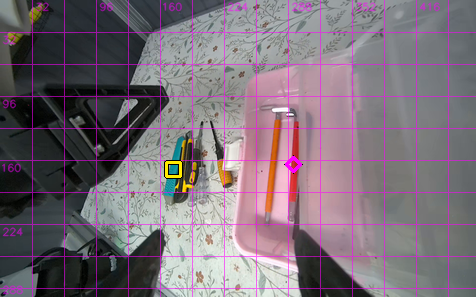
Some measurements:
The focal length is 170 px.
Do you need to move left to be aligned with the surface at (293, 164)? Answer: no
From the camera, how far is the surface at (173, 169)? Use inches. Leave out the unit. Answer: 16.0
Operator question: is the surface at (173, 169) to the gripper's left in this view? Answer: yes
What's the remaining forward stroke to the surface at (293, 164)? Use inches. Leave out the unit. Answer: 6.8
